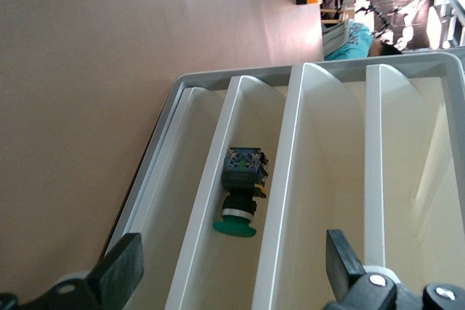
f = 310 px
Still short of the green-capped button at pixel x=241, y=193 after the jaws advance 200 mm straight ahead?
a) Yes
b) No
b) No
